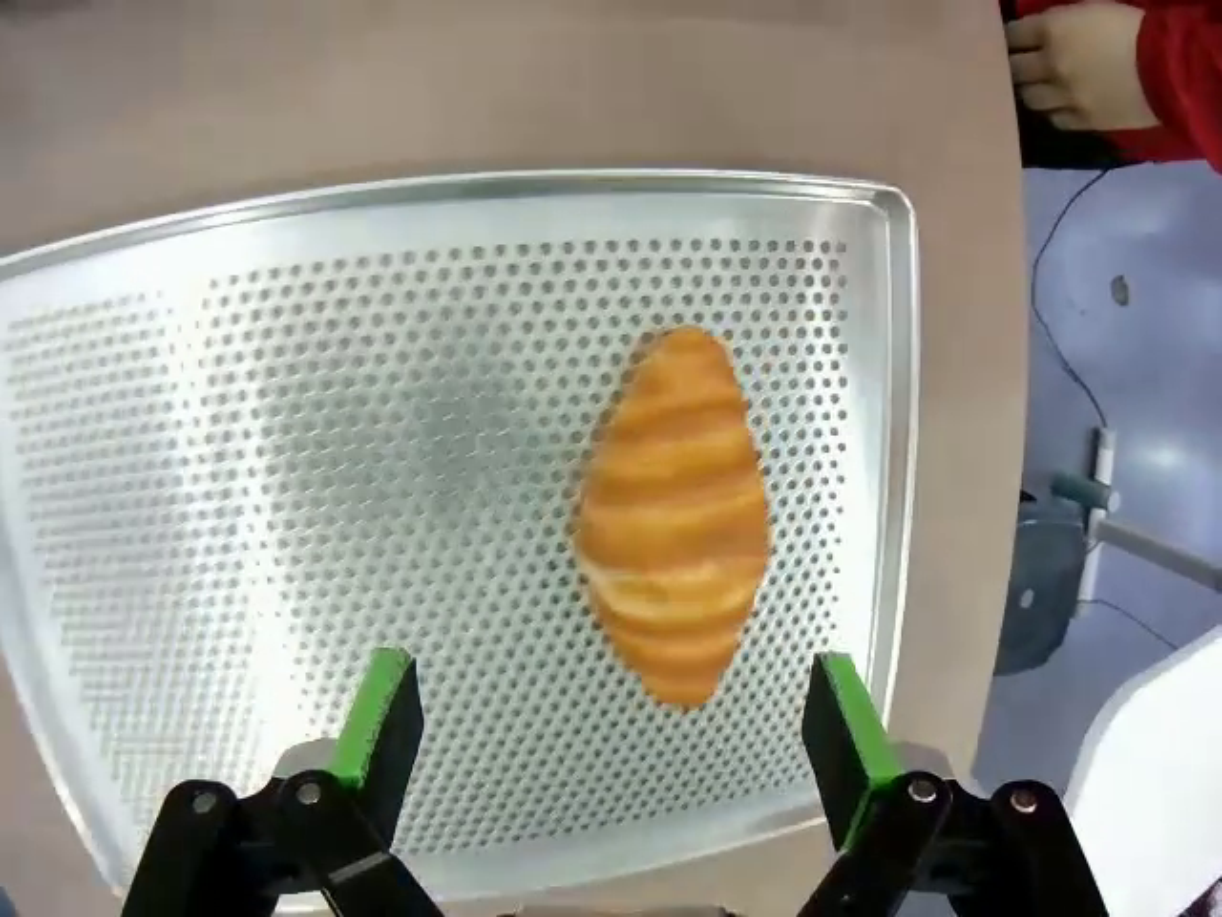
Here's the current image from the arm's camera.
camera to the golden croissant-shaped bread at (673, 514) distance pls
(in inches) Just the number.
8.9
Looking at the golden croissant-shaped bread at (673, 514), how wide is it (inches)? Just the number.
2.6
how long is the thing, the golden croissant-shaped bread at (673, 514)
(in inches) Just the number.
5.1
